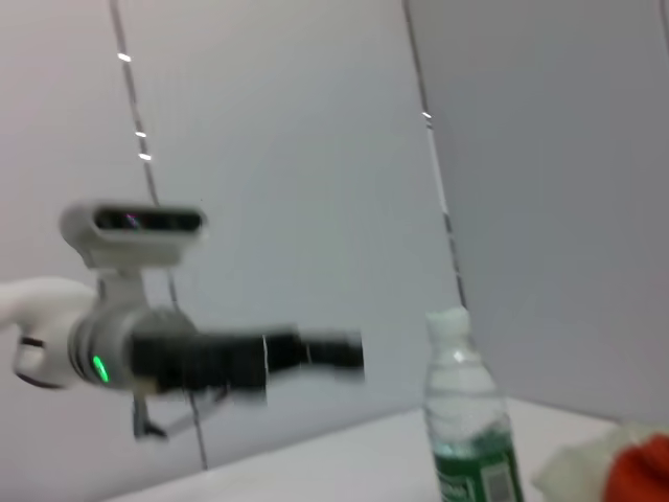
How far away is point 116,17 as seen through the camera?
82.1cm

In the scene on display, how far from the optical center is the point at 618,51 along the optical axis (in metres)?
0.614

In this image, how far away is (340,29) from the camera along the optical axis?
0.910m

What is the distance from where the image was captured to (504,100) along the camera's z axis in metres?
0.777

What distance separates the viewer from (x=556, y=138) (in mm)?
708

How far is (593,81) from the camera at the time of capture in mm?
649

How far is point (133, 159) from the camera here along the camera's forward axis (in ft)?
2.671

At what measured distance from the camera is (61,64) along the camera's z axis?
79.4 cm

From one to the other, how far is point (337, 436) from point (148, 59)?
0.553 metres

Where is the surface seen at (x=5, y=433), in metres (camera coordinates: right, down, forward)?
(-0.396, 0.213, 0.752)

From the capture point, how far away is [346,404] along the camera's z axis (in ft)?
2.899

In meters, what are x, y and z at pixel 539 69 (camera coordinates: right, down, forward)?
(0.221, -0.204, 0.713)

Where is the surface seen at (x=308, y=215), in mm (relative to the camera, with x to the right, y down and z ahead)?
(-46, -51, 880)

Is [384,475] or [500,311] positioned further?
[500,311]

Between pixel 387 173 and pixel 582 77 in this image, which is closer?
pixel 582 77

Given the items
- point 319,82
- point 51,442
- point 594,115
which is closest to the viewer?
point 594,115

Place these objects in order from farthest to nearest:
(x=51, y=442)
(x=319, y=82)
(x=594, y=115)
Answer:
(x=319, y=82)
(x=51, y=442)
(x=594, y=115)

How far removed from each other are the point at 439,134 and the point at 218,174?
0.321m

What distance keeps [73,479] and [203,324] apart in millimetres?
237

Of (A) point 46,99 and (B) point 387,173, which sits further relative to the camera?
(B) point 387,173

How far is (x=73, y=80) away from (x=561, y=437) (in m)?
0.714

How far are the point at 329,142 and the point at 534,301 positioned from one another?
0.352 m

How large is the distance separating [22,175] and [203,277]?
0.813ft
